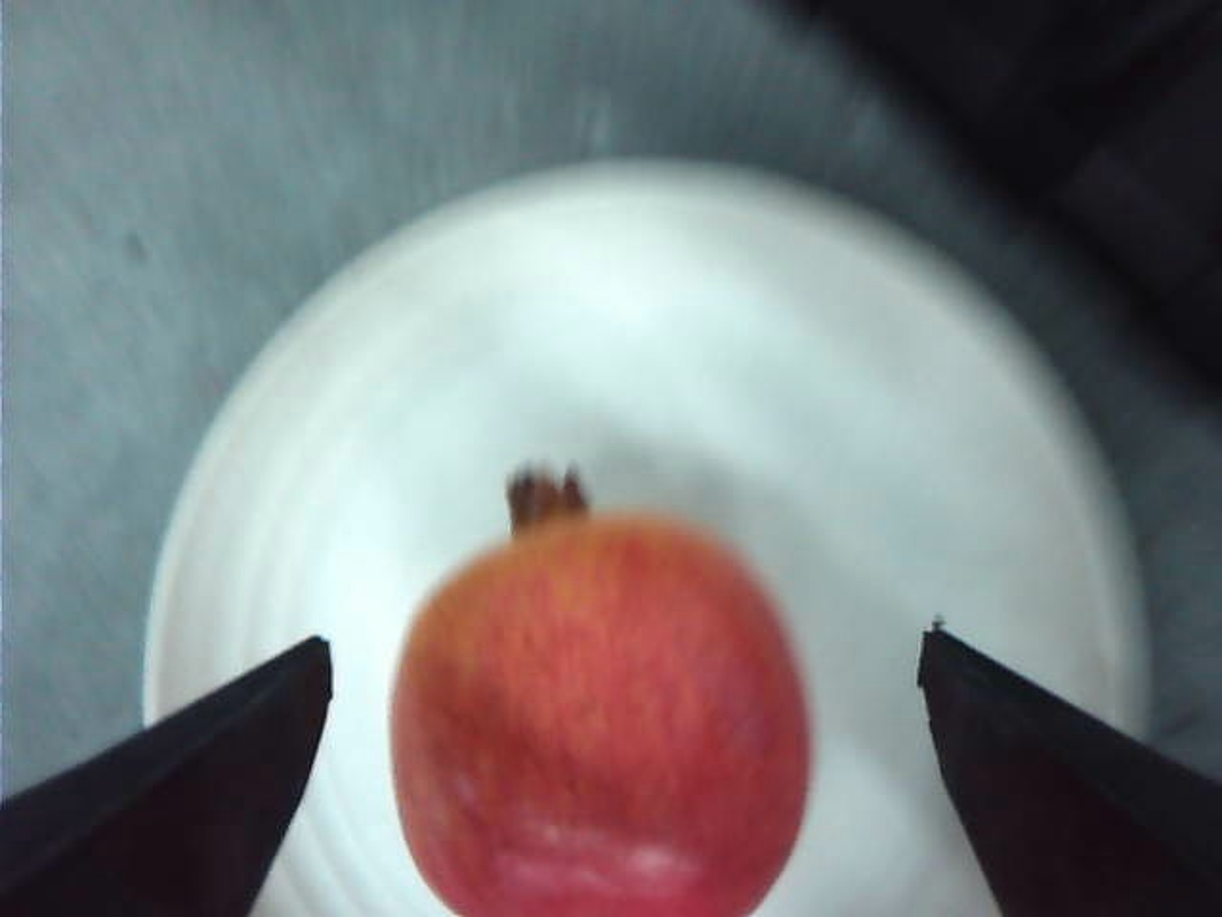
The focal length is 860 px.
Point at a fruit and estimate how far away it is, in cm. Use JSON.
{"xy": [600, 740], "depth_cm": 12.2}
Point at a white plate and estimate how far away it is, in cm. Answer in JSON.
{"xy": [749, 358], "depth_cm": 19.8}
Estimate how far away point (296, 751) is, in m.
0.10
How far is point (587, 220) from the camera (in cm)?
18.7
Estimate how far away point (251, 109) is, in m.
0.22
